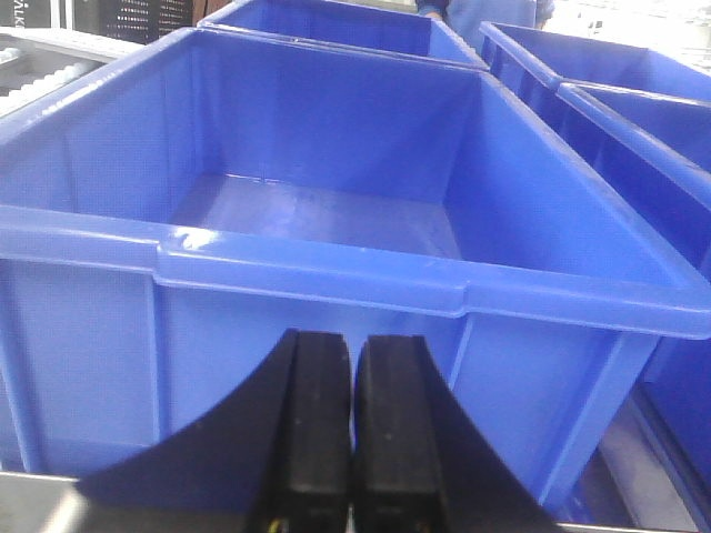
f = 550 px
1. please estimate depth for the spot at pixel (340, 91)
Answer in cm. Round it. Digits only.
63
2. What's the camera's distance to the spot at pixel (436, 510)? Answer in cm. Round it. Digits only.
7
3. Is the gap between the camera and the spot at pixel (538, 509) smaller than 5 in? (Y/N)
Y
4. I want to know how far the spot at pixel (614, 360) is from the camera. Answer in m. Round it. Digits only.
0.25
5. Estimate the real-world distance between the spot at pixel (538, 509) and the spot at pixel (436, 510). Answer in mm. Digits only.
12
